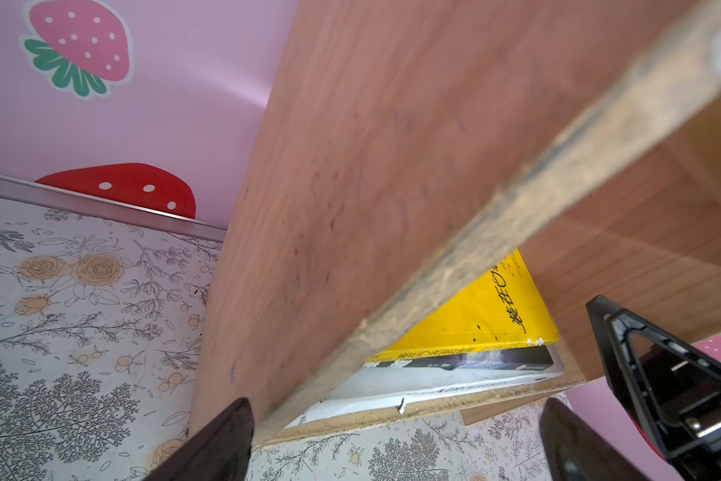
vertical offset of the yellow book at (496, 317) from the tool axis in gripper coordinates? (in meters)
0.044 down
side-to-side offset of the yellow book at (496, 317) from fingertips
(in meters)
0.069 right
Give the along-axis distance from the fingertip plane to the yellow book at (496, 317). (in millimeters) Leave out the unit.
98
